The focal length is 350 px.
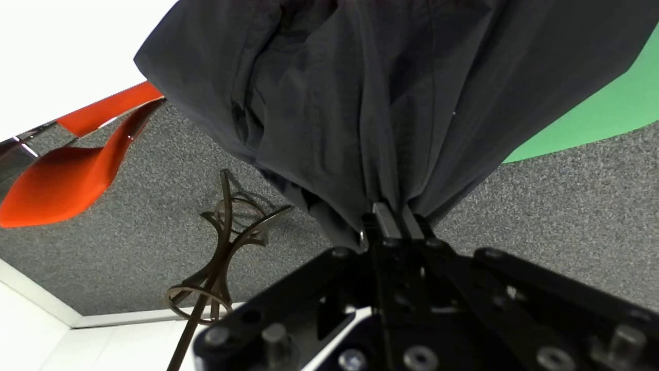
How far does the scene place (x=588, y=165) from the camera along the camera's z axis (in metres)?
1.349

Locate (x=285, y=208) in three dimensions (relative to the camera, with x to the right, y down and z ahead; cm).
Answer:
(-18.9, 11.6, 174.5)

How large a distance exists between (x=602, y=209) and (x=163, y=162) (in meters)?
1.964

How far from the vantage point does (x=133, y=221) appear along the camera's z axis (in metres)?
2.063

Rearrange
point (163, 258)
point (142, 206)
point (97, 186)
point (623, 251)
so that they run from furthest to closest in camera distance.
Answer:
1. point (163, 258)
2. point (142, 206)
3. point (623, 251)
4. point (97, 186)

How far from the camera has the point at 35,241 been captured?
7.908 ft

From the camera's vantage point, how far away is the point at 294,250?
6.545 ft

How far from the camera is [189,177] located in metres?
1.746

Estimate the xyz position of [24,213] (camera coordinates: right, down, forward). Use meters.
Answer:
(-0.732, 0.070, 0.861)

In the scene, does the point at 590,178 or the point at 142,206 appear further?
the point at 142,206

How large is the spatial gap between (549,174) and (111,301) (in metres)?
3.088

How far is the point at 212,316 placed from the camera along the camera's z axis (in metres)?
1.503

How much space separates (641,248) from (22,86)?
2.200m

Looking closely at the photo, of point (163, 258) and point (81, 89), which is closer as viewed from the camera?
point (81, 89)

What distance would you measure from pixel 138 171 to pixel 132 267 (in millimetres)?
960

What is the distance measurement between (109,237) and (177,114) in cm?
118.7

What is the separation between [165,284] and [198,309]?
1.281m

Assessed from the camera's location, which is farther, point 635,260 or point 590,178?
point 635,260

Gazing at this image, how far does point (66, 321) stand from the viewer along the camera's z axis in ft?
9.779

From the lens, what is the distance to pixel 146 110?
81.5 centimetres

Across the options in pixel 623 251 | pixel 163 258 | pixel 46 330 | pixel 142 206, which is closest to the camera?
pixel 623 251

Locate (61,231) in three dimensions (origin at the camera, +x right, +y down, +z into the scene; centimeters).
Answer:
(-168.8, 29.9, 226.5)

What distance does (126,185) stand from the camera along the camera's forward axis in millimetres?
1868
